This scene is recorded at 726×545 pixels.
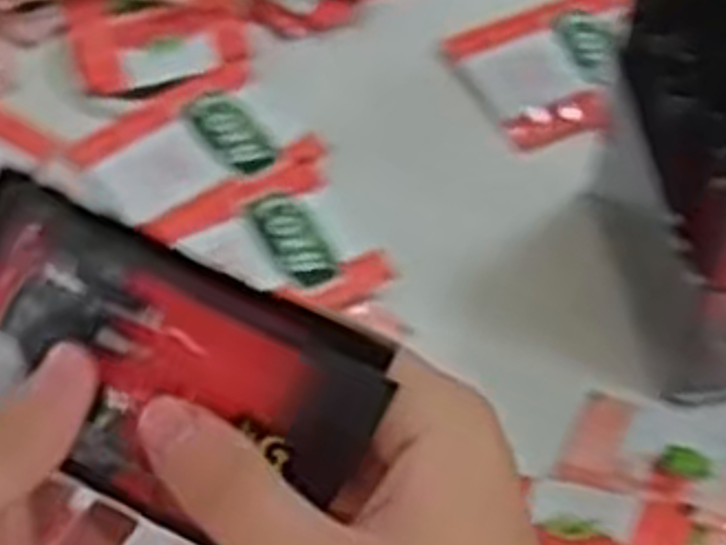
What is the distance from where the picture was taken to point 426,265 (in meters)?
0.529

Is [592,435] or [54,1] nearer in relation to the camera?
[592,435]

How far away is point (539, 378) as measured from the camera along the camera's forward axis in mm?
505

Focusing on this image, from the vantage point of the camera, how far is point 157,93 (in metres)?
0.576

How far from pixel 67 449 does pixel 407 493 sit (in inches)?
3.09

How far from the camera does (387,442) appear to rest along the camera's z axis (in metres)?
0.359

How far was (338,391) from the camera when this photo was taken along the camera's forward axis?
36.1cm

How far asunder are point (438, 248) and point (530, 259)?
33 millimetres

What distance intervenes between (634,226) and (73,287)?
252 millimetres

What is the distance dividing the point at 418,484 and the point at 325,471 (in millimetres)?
30

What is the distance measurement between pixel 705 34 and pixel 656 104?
0.028m

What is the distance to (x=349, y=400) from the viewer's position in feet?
1.184

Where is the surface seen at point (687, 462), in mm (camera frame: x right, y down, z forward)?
(102, 59, 479)

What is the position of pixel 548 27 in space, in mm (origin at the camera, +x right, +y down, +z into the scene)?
(73, -97, 603)

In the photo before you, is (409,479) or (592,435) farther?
(592,435)

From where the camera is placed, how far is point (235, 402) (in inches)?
14.27

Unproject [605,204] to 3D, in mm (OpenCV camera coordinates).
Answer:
(88, -25, 552)

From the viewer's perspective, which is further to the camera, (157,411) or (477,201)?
(477,201)

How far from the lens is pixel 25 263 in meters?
0.358

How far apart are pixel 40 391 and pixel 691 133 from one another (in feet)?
0.673

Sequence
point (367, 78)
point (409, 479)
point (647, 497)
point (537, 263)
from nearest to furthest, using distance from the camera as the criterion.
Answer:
point (409, 479)
point (647, 497)
point (537, 263)
point (367, 78)

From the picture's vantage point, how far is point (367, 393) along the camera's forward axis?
0.360 meters

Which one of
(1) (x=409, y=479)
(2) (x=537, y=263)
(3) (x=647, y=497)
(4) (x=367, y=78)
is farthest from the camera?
(4) (x=367, y=78)
